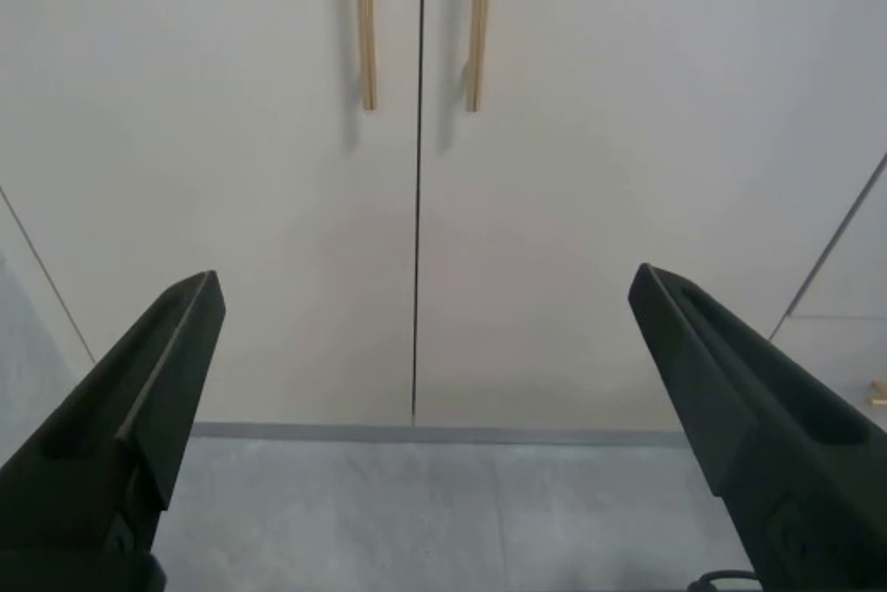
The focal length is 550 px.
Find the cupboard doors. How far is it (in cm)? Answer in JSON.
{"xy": [526, 219], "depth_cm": 51.8}
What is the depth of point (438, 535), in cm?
74.9
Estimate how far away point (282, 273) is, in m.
0.563
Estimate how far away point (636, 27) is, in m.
0.399
